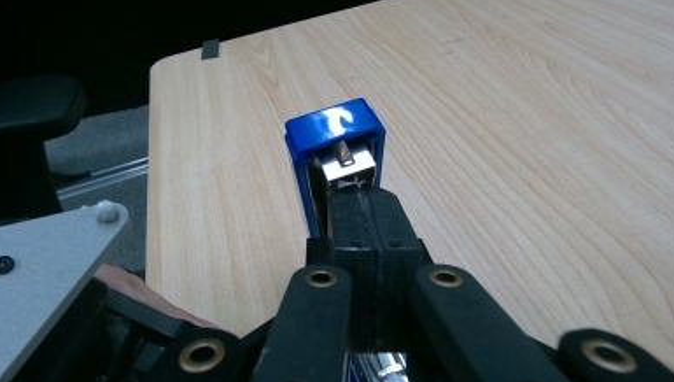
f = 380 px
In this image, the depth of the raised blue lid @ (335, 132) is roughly 10.8cm.
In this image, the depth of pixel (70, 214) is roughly 9.5cm.
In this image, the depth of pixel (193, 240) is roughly 24.8cm.
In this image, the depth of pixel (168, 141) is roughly 33.1cm.
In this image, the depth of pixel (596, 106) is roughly 29.8cm.
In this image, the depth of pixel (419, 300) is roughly 6.9cm.
